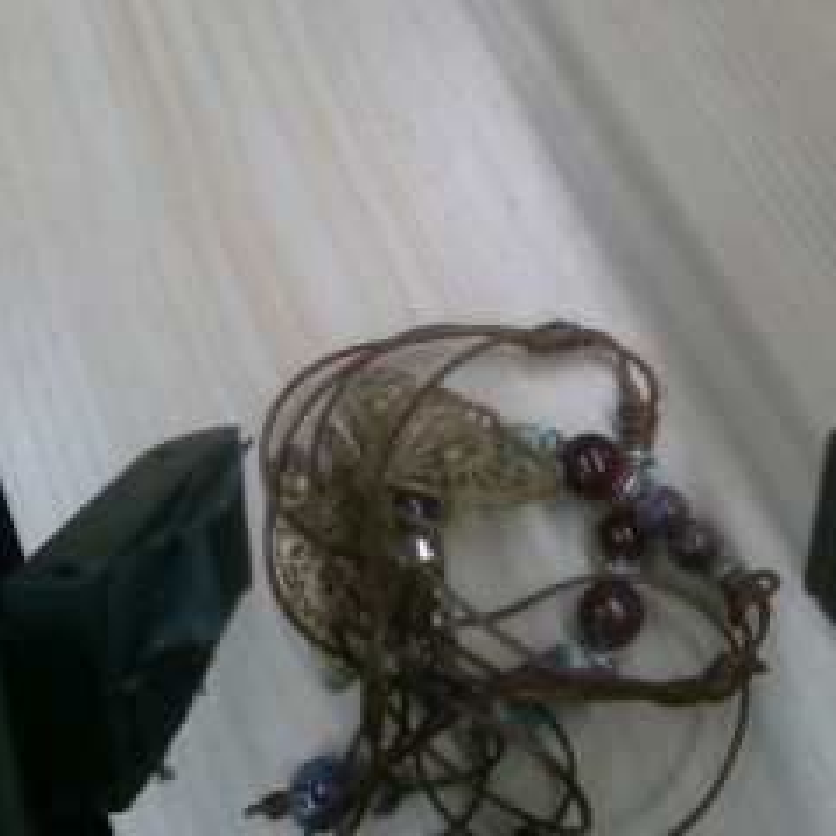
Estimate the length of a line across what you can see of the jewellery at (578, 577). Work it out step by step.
Actual size ~ 7.8 cm
Endpoints: (271, 577), (774, 577)
Size in pixels = 774 - 271 = 503 px
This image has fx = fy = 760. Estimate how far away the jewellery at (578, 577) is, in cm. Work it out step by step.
Distance = focal length * actual size / size in pixels = 760 * 7.8 / 503 = 11.8 cm
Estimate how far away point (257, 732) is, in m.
0.115
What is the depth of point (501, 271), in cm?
13.1
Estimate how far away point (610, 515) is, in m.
0.118
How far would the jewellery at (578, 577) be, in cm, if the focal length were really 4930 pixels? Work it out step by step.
Distance = focal length * actual size / size in pixels = 4930 * 7.8 / 503 = 76.4 cm
